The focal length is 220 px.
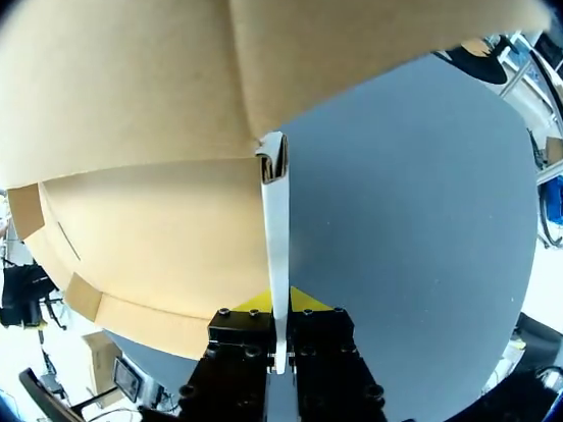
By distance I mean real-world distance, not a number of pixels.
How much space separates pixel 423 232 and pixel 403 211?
35 millimetres

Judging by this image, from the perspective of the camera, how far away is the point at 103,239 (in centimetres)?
11.2

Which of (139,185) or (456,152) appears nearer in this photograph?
(139,185)

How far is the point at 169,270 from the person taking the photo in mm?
119

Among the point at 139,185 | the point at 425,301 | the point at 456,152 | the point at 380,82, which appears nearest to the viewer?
the point at 139,185

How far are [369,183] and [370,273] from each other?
0.096m

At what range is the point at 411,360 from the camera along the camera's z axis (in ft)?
0.557

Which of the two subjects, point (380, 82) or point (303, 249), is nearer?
point (303, 249)

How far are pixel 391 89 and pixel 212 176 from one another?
0.932 ft

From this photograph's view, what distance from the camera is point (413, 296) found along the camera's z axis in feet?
0.613

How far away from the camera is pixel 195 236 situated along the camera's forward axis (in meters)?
0.104

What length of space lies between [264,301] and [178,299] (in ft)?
0.264

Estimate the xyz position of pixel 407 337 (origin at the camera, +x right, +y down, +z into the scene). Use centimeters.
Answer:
(14.0, 14.1, 17.8)

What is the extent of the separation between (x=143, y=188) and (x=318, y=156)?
189mm

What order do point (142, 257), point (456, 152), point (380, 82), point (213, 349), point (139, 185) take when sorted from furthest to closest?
point (380, 82) → point (456, 152) → point (142, 257) → point (139, 185) → point (213, 349)

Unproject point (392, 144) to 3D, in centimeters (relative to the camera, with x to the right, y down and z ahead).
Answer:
(13.1, -8.0, 22.3)

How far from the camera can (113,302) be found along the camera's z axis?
0.473 feet

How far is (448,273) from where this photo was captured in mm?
183

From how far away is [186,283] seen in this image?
0.124 metres

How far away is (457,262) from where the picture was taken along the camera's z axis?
0.182 metres

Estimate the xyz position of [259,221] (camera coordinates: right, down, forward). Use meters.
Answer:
(-0.010, 0.005, 0.096)

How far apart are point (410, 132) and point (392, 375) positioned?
29.8 cm
